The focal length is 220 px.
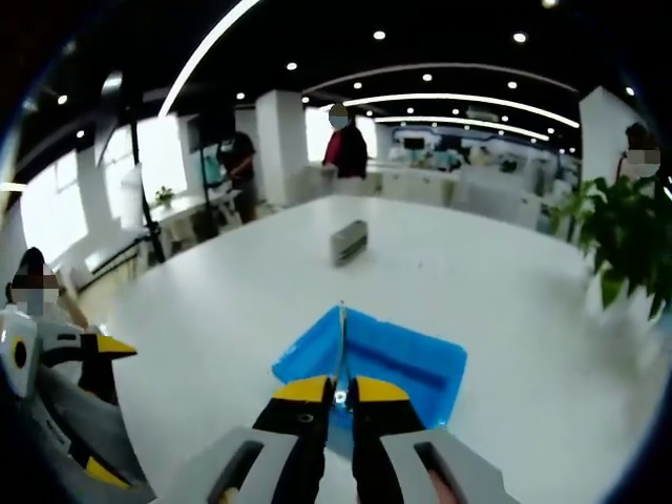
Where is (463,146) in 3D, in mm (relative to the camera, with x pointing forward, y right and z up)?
(4109, 2955, 2875)

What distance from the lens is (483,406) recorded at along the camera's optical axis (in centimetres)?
17.7

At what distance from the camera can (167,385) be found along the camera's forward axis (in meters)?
0.210

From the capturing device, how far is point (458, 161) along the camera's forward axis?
4135 millimetres

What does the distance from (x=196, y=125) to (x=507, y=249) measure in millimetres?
2086

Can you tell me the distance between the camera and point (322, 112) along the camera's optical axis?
4262mm

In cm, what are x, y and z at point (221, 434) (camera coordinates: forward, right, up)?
(16.7, -13.0, -18.3)

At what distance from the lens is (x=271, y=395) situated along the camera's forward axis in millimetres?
222

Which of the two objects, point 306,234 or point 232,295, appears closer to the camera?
point 232,295

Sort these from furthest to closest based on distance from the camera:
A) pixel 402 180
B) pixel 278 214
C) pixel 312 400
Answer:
pixel 402 180 → pixel 278 214 → pixel 312 400

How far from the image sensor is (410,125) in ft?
15.407

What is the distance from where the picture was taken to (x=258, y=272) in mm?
479

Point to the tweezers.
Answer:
[342, 335]

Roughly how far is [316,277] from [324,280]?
0.023 meters

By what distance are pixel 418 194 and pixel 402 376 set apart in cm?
250.9

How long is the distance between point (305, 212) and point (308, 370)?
29.51 inches

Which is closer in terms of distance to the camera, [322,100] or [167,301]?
[167,301]

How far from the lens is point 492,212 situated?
3.983 ft
